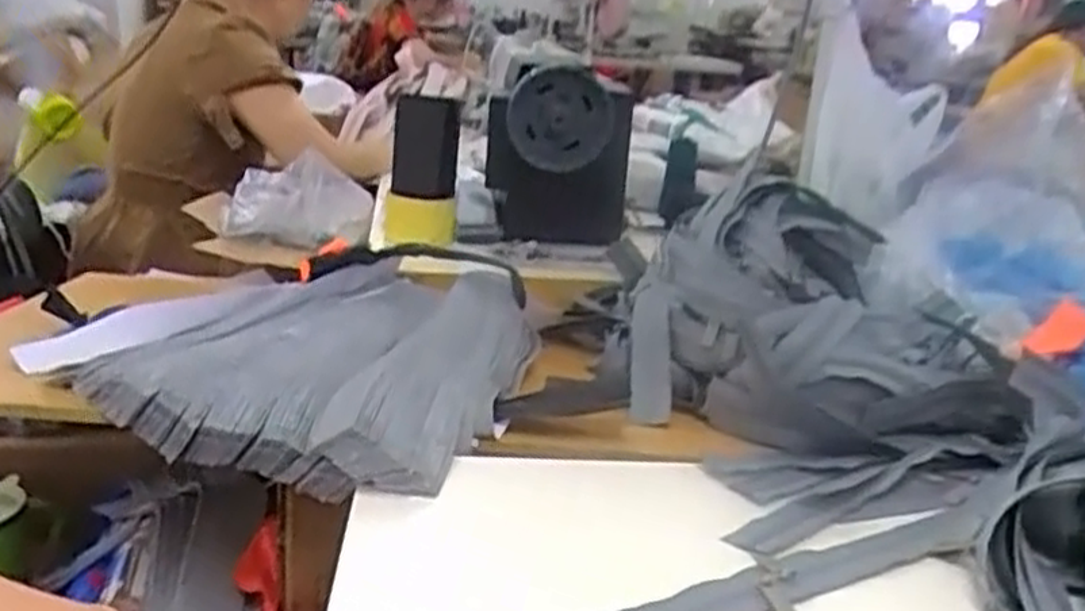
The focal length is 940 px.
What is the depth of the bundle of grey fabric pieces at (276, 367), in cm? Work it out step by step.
Opposite edges: (69, 377), (540, 344)
Real span: about 38.5 cm
Span in the image = sqrt((540 - 69)^2 + (377 - 344)^2) = 472 px
Distance = focal length * real span / span in the image = 940 * 38.5 / 472 = 76.7 cm
